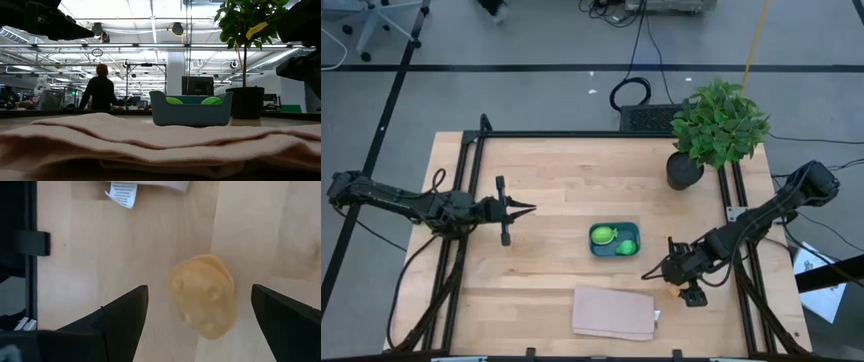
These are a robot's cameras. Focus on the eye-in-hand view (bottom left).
Tell me how much farther the gripper must advance to line up with the orange fruit at (203, 297). No need to be exact.
=> 1 cm
which direction should the robot hand go, and how much, to face the orange fruit at (203, 297) straight on
No need to be exact.
=> 0 cm to the right, 1 cm down
